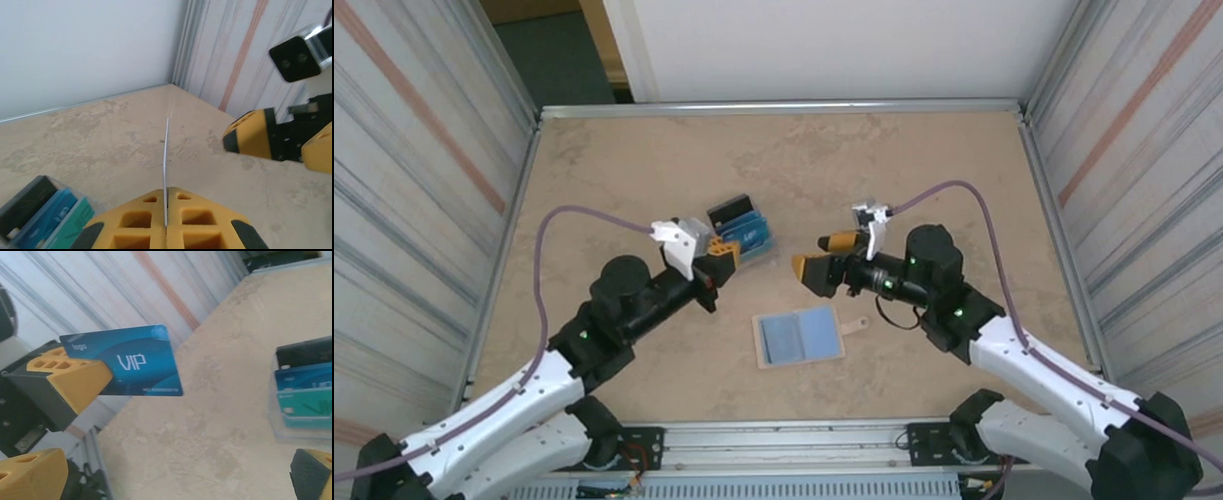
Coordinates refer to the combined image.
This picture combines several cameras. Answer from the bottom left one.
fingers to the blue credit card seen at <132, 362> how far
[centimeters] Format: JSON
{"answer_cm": 8.5}
